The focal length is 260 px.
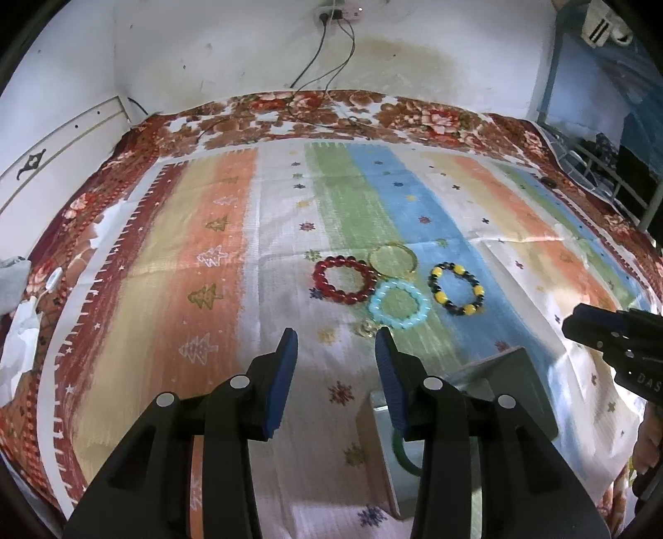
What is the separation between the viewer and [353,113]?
2.612 ft

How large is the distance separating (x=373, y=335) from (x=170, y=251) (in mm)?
299

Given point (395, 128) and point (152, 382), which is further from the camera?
point (395, 128)

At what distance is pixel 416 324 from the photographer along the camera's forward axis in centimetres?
26.5

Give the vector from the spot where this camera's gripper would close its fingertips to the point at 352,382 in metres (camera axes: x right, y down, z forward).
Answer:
(0.015, 0.065, 0.086)

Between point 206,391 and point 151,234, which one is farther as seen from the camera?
point 151,234

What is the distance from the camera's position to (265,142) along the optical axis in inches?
23.49

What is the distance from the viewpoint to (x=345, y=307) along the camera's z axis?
274 mm

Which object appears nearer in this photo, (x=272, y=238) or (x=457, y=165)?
(x=272, y=238)

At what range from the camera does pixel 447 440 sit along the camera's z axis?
51mm

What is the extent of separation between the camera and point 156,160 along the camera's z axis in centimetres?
54.6

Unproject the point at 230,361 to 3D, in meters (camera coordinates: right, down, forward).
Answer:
(-0.098, 0.082, 0.214)

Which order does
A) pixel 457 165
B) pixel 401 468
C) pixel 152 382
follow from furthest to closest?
pixel 457 165 > pixel 152 382 > pixel 401 468

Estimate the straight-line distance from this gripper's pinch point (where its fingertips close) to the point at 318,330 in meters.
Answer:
0.124

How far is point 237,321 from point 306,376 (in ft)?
0.304

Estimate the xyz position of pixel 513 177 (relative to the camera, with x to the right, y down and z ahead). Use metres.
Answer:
(0.578, -0.312, 0.635)

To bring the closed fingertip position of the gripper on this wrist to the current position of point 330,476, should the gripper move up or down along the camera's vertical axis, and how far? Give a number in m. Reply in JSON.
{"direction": "down", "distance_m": 0.124}

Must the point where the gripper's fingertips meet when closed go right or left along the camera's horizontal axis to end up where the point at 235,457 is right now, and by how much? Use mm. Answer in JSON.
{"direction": "left", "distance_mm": 24}

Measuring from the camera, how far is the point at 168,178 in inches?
18.60

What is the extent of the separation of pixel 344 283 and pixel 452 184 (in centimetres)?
39.3

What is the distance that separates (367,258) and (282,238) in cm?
11.8

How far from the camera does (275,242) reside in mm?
336

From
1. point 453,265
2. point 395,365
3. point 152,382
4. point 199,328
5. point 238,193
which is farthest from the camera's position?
point 238,193

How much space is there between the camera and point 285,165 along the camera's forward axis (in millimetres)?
503

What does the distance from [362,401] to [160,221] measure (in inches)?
16.52

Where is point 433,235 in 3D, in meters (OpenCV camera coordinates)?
(0.150, -0.058, 0.370)

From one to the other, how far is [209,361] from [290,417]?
9.2 centimetres
